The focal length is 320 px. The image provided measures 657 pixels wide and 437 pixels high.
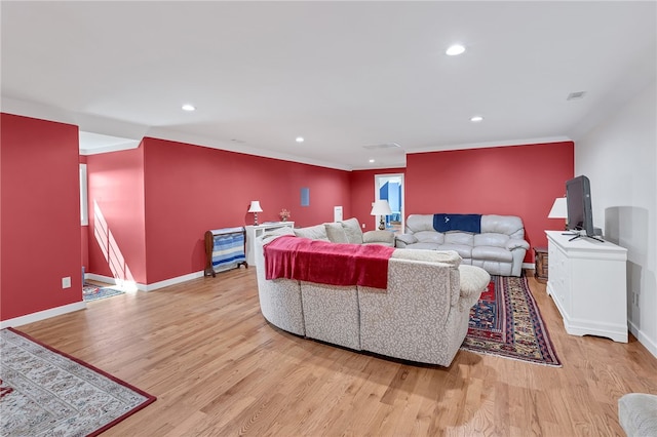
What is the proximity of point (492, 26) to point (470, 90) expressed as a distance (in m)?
1.25

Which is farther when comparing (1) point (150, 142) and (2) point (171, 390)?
(1) point (150, 142)

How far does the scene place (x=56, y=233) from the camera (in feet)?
12.5

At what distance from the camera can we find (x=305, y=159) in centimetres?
812

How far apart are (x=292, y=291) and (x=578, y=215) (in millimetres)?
3193

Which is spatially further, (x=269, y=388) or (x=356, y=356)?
(x=356, y=356)

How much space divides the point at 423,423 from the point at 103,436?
184 centimetres

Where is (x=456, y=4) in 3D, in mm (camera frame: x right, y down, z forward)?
(704, -1179, 1766)

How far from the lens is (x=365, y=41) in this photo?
7.16ft

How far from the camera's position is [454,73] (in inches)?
108

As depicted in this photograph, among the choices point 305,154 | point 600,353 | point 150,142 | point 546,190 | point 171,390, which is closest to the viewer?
point 171,390

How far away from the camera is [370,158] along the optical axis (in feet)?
27.2

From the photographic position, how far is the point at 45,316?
3.71 m

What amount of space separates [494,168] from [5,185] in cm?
721

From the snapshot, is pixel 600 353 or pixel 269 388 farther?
pixel 600 353

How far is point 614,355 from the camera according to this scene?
268 centimetres

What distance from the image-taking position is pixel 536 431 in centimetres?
181

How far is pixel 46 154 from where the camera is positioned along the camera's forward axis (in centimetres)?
371

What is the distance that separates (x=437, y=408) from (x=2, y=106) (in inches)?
191

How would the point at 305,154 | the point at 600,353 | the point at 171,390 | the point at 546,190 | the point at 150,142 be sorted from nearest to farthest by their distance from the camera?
the point at 171,390 → the point at 600,353 → the point at 150,142 → the point at 546,190 → the point at 305,154

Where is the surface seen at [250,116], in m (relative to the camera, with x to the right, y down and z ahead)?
(-0.98, -1.30, 4.07)

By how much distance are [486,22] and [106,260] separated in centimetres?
605

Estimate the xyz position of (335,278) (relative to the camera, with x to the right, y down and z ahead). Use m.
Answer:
(0.06, 0.50, 2.67)
